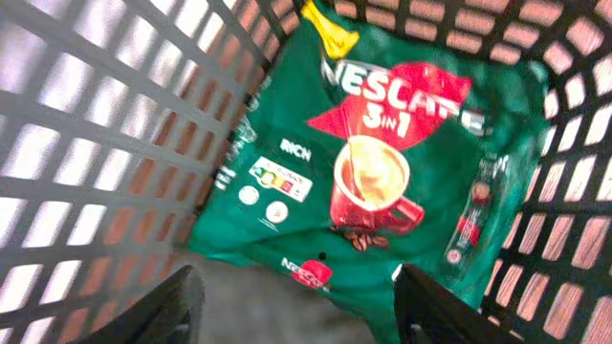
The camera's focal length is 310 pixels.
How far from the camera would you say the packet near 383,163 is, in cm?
20.7

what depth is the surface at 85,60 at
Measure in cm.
15.3

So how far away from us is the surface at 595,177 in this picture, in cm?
16.7

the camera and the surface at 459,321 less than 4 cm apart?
No

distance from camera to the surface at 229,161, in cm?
25.2

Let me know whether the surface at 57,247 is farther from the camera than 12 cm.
Yes

